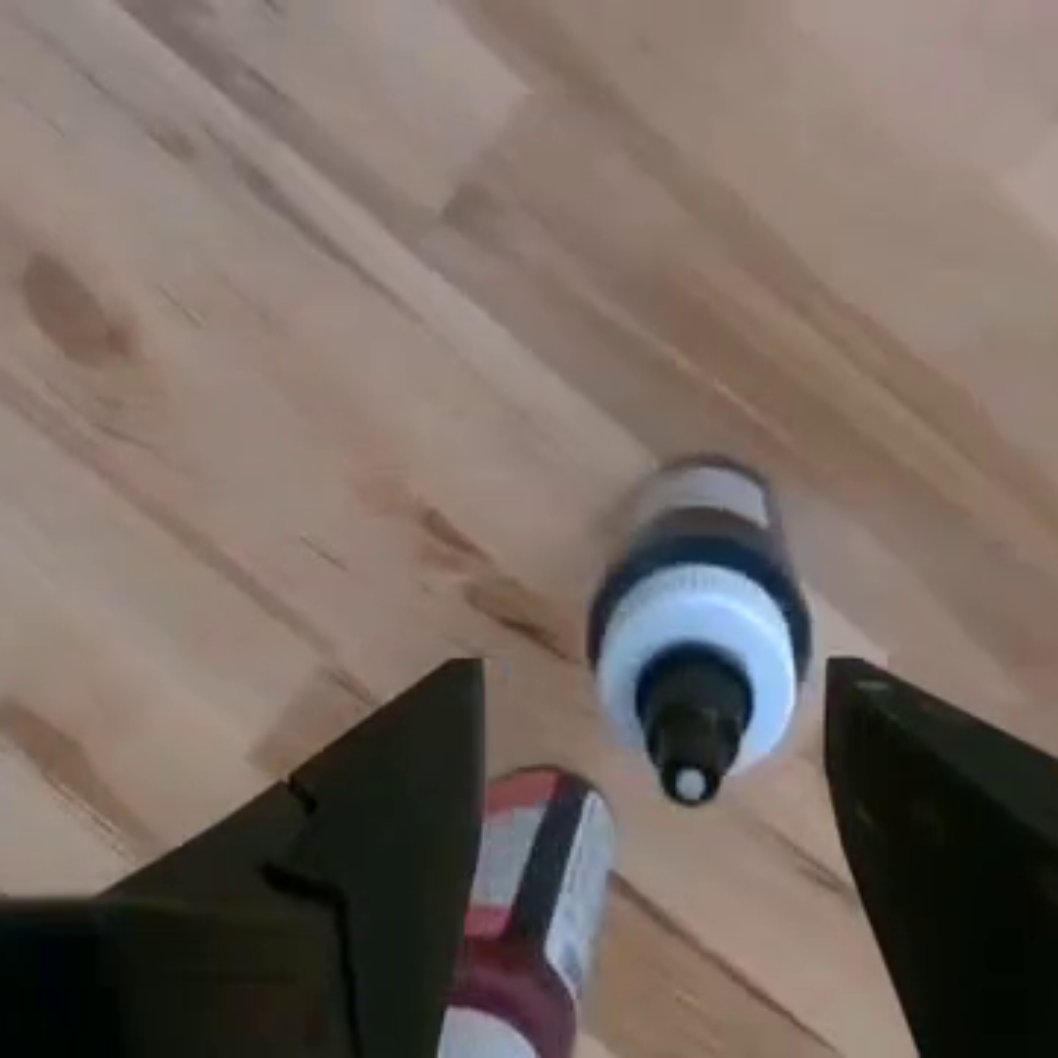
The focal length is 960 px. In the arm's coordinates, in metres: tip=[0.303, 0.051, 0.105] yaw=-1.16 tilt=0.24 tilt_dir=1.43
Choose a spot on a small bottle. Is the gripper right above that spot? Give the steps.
Small bottle: pixel (697, 603)
Where the gripper would land: (687, 634)
Error right in the picture ~ 0.001 m
Error up in the picture ~ 0.003 m
Picture right, in the arm's axes = (cos(yaw), sin(yaw)) = (cos(-1.16), sin(-1.16)) = (0.399, -0.917)
Picture up, in the arm's axes = (-sin(yaw), cos(yaw)) = (0.917, 0.399)
Move = error right * picture right + error up * picture up = 0.001 * (0.399, -0.917) + 0.003 * (0.917, 0.399) = (0.003, 0.000) m
New position = tip + move = (0.303, 0.051) + (0.003, 0.000) = (0.306, 0.051) m
Length of the move = sqrt(0.003**2 + 0.000**2) = 0.003 m
Lined up (within 0.02 m)? 0.003 < 0.02, so yes
